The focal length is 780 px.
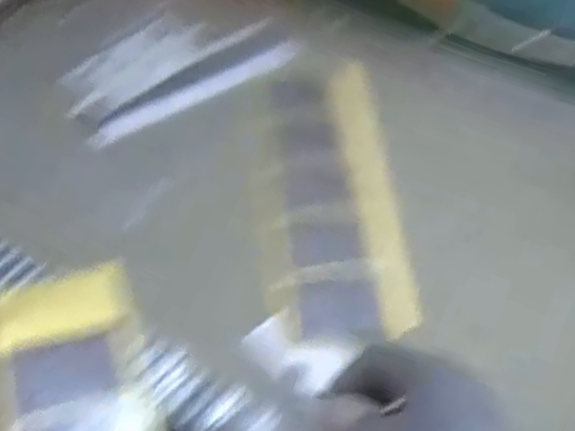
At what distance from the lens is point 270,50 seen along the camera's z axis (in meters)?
0.74

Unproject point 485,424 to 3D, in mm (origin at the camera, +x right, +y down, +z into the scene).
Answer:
(91, 96, 358)

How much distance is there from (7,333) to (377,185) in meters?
0.29

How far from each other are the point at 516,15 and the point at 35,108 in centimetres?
47.7

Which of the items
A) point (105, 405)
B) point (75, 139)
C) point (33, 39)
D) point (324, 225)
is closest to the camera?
point (105, 405)

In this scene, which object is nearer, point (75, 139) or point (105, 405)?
point (105, 405)

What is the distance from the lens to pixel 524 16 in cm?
79.1

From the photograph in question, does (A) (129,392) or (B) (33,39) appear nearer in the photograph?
(A) (129,392)

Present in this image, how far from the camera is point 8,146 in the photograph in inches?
24.64

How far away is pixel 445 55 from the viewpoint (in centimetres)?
76.4

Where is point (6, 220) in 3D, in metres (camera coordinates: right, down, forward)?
(-0.204, 0.003, 0.579)

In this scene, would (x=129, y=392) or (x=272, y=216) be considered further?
(x=272, y=216)

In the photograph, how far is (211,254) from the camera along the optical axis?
566 millimetres

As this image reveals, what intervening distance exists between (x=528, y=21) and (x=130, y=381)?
0.54 meters

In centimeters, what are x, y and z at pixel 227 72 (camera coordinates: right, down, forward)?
(-5.4, -13.0, 71.3)

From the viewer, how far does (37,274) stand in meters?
0.56

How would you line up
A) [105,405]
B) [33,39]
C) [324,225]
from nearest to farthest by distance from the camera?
[105,405] < [324,225] < [33,39]

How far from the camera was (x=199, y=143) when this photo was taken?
652mm

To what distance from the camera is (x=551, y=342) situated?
1.700 feet

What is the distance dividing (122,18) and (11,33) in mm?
100

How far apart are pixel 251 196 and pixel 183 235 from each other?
0.06 m

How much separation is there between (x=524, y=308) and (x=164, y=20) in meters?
0.43

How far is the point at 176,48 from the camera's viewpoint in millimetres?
726
